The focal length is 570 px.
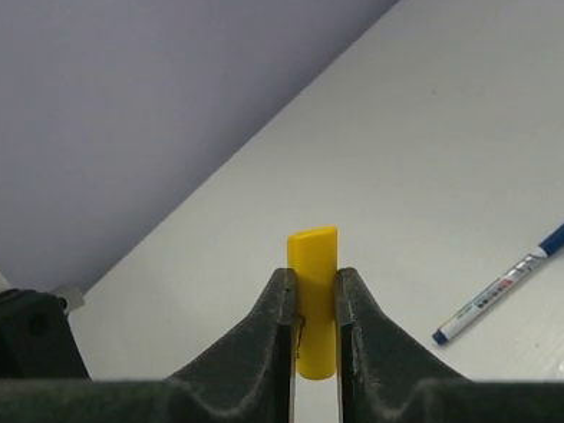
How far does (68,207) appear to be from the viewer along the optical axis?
738 mm

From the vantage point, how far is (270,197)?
658 millimetres

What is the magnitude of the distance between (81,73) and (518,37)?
0.510 m

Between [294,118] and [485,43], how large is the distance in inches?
10.29

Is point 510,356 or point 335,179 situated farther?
point 335,179

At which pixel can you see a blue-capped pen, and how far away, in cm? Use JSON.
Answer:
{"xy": [513, 278], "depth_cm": 38.9}

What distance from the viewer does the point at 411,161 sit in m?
0.555

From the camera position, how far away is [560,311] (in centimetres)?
35.6

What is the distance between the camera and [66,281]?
30.15 inches

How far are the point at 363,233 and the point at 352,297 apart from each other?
40.8cm

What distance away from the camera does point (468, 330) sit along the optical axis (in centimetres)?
38.6

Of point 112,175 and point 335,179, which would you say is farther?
point 112,175

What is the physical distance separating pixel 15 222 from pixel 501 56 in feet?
1.988

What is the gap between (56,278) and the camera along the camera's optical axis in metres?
0.759

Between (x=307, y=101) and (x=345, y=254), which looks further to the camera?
(x=307, y=101)

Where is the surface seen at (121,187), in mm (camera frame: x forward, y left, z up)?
(761, 211, 32)

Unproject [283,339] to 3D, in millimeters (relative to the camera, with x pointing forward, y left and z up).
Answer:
(99, 0, -22)

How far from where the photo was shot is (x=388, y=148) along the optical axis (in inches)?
23.39
